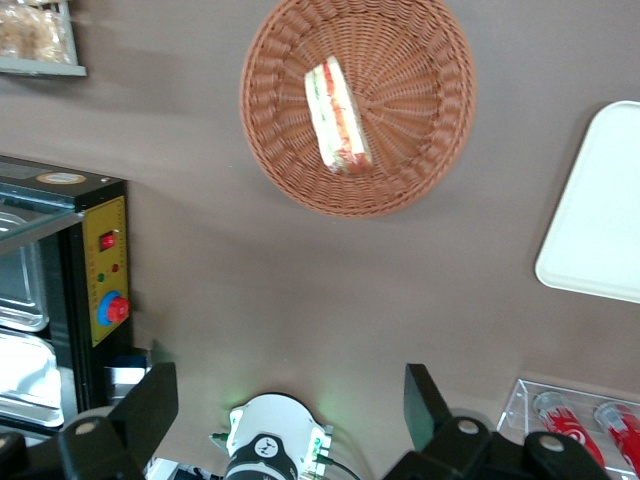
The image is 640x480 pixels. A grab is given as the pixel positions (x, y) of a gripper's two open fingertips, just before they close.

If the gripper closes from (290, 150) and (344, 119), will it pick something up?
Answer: No

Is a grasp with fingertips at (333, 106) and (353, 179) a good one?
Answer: No

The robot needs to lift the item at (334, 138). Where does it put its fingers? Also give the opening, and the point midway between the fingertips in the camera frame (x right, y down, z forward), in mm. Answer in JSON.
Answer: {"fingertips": [[318, 153], [364, 125]], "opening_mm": 64, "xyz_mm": [22, -125, 459]}

